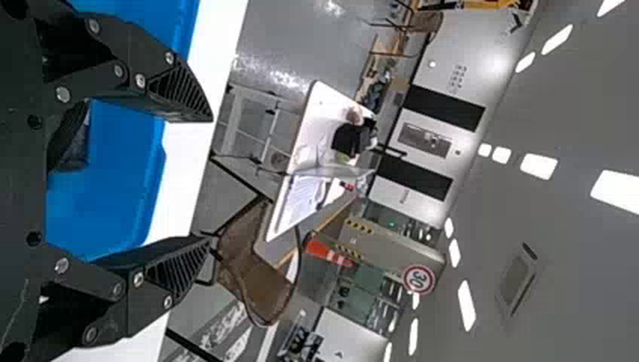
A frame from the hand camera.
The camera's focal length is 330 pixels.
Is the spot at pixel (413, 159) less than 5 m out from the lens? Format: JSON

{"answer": false}

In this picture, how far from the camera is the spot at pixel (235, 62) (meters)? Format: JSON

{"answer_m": 1.88}

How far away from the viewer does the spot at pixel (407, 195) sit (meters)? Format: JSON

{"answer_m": 8.72}

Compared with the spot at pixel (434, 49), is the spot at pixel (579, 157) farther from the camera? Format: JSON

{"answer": false}

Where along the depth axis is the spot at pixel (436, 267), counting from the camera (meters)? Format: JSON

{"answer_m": 7.57}

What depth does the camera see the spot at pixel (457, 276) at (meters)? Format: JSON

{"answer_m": 6.11}

